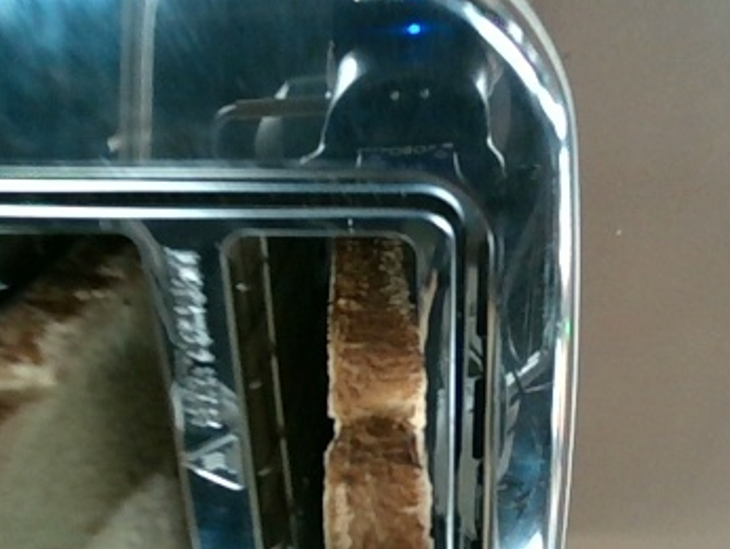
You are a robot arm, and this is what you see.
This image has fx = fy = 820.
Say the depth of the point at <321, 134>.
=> 5.6 inches
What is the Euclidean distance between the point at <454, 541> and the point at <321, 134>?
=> 3.9 inches
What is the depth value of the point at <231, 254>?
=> 6.2 inches
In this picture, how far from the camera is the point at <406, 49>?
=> 5.3 inches
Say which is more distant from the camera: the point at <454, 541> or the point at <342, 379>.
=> the point at <454, 541>
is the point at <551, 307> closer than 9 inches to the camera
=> yes
